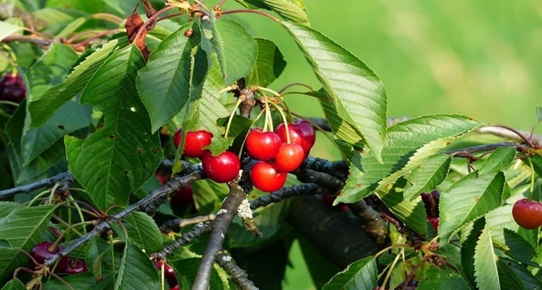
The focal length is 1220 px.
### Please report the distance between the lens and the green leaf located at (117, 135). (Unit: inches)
27 inches

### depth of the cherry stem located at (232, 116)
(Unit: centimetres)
69 centimetres

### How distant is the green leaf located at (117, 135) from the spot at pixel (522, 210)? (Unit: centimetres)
24 centimetres

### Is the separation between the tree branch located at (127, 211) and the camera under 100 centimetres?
Yes

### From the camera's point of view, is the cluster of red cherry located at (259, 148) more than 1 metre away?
No

